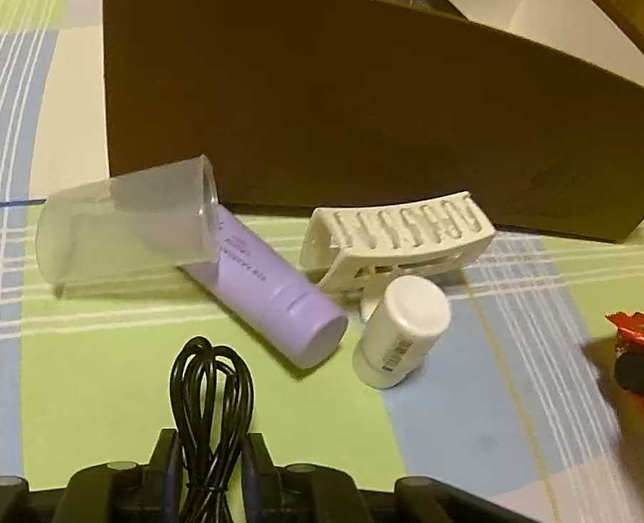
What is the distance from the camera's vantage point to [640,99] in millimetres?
212

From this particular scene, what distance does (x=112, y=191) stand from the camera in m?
0.188

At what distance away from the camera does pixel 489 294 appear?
9.95 inches

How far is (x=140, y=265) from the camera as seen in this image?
0.188 meters

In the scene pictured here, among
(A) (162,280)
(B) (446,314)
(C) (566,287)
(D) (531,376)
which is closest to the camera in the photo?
(B) (446,314)

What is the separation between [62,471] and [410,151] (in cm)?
18.7

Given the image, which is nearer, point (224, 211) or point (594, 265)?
point (224, 211)

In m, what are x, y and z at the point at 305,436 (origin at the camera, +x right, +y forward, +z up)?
(-0.005, 0.185, -0.063)

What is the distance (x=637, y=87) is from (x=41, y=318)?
278 millimetres

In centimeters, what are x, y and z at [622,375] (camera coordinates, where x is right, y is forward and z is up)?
(14.4, 21.6, -4.8)

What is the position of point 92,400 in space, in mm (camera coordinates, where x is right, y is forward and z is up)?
(-80, 170, -49)

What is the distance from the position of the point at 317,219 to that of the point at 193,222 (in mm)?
46

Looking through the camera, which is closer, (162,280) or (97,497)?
(97,497)

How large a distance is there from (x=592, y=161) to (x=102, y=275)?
23.9 cm

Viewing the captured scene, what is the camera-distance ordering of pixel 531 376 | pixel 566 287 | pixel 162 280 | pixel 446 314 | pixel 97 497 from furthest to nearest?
pixel 566 287
pixel 531 376
pixel 162 280
pixel 446 314
pixel 97 497

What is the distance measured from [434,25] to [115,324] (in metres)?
0.164

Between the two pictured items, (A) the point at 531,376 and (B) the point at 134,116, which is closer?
(B) the point at 134,116

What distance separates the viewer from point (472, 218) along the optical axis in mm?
219

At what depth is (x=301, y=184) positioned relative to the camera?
0.233 metres

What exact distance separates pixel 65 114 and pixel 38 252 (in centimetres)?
10.2

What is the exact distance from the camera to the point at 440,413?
0.206m

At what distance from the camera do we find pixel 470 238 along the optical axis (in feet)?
0.703

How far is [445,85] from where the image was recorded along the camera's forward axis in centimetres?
19.8
